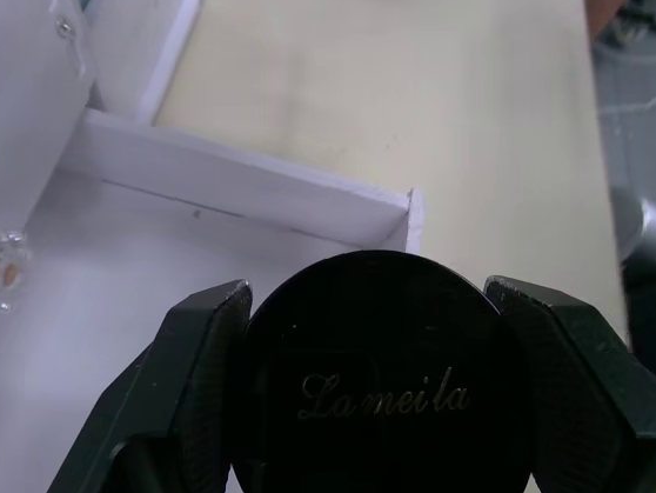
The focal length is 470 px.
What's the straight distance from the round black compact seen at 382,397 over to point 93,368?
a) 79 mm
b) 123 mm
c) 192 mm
b)

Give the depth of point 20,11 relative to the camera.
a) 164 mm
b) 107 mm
b)

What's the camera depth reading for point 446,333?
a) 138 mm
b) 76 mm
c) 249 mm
b)

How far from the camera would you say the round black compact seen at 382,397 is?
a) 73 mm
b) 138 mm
a)

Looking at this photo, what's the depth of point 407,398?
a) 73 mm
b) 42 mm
a)

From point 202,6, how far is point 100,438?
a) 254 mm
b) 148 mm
a)

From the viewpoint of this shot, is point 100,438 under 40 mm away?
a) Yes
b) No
b)

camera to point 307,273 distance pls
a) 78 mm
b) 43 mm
a)

